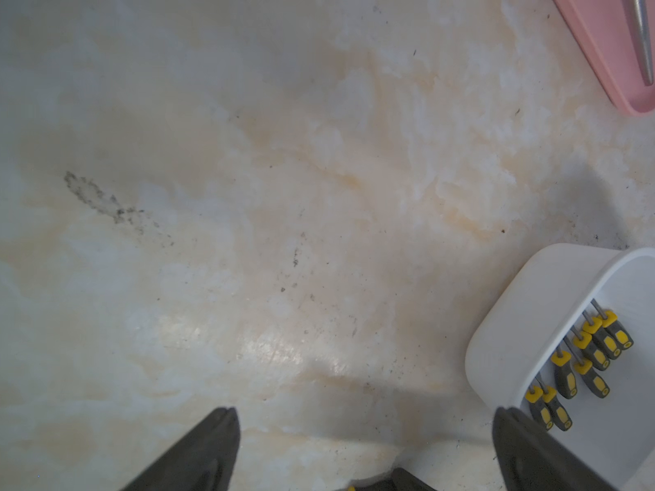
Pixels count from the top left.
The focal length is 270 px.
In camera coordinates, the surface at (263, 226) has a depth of 0.164 m.
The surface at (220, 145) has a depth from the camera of 0.150 m.
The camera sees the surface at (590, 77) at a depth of 0.190 m.
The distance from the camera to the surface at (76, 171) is 0.140 m.
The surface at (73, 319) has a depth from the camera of 0.154 m.
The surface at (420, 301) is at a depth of 0.202 m.
